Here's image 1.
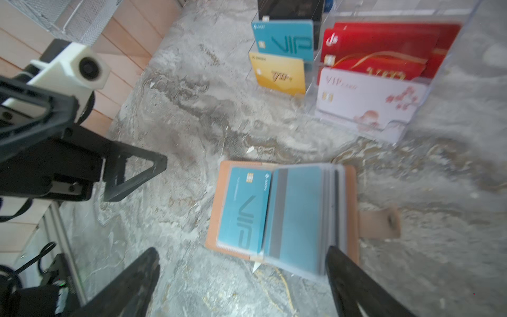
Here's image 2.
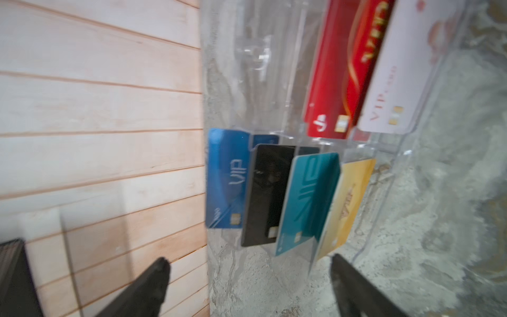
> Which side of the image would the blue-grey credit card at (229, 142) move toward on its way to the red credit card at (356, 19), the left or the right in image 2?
right
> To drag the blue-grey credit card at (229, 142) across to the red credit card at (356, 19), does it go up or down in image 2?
up
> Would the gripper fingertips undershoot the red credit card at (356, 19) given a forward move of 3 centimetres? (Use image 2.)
Yep.
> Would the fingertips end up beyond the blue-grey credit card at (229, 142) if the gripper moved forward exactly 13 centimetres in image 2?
Yep.
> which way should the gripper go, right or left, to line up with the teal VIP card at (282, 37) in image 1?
right
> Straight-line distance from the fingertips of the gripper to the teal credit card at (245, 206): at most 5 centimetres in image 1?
Nope.
